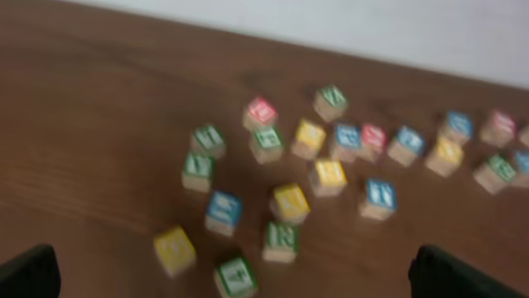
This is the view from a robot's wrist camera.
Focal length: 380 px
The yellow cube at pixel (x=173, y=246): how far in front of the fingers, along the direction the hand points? 0.215 m
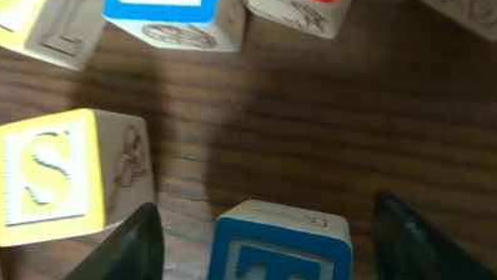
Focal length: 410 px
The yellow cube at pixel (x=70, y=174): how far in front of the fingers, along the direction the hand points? 0.008 m
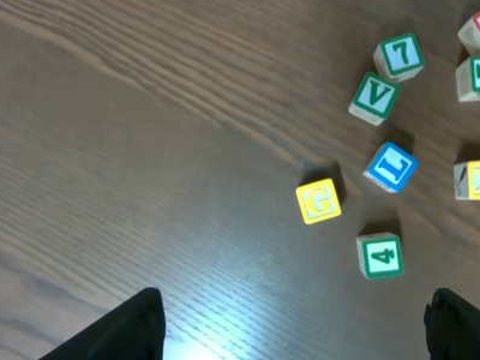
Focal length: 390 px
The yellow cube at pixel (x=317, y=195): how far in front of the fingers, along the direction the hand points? 0.200 m
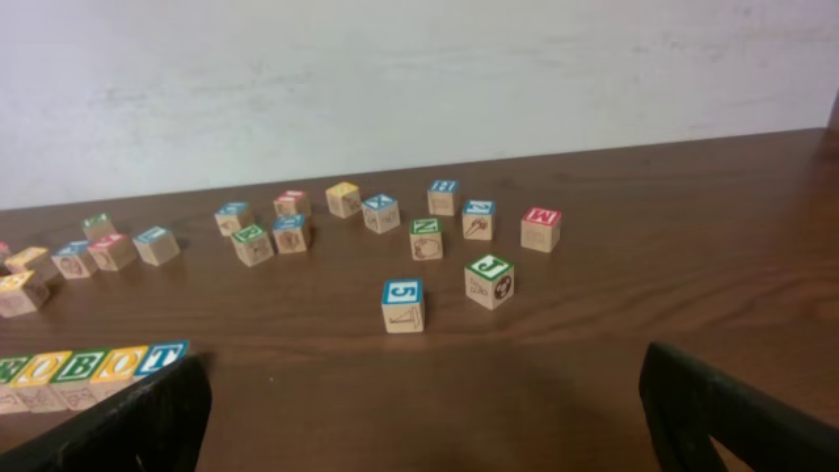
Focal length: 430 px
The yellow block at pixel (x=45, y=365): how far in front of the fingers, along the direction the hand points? 0.166 m
